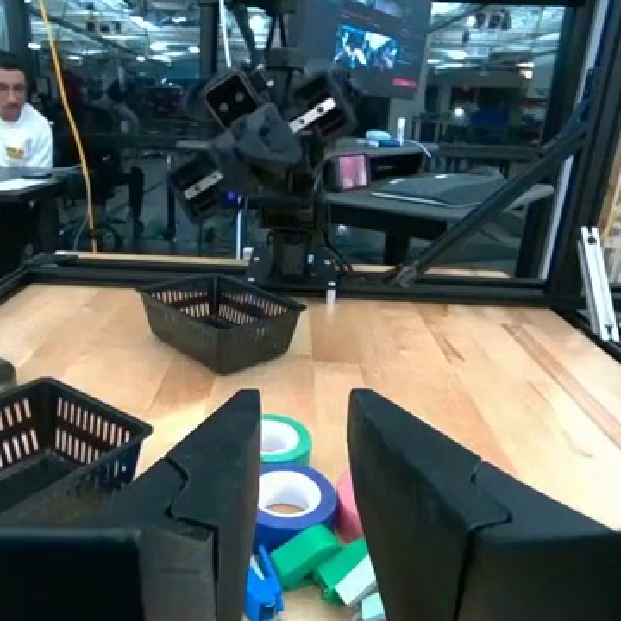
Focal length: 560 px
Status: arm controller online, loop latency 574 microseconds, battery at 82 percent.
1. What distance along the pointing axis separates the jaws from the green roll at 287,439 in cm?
Roughly 24.6 cm ahead of the tips.
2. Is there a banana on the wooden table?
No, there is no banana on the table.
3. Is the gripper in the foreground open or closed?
It is open.
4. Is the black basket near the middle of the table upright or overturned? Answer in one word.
Upright
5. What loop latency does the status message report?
574 microseconds
